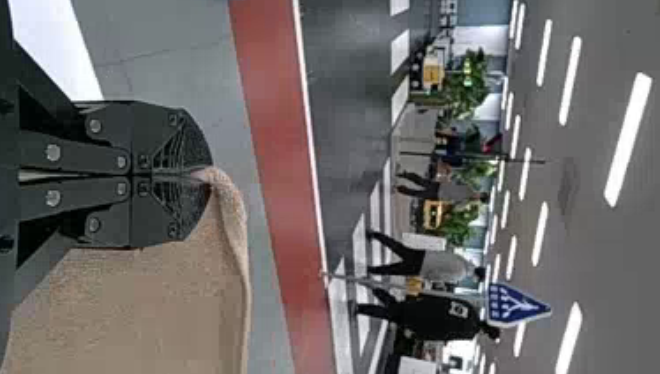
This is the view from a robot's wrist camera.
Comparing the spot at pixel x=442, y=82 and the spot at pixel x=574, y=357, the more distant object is the spot at pixel x=442, y=82.
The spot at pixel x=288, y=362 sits three hundred twenty-three centimetres from the camera.
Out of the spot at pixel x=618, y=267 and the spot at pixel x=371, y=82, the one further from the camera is the spot at pixel x=371, y=82.
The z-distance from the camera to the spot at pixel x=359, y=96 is four hundred sixty-seven centimetres.
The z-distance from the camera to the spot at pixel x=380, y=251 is six hundred seventy-three centimetres.
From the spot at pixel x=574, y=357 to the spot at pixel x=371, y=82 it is four hundred thirty-four centimetres.
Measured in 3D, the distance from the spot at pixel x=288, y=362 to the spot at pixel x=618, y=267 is three hundred twenty-three centimetres.
